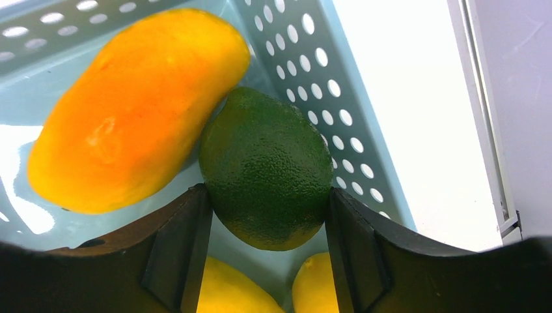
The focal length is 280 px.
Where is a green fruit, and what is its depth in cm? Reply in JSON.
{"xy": [267, 169], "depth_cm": 11.8}
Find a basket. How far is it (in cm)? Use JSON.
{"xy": [56, 32], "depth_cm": 12.7}
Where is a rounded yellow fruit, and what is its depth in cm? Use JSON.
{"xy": [313, 289], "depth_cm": 17.9}
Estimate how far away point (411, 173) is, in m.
0.242
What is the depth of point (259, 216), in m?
0.122
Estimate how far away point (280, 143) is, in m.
0.120
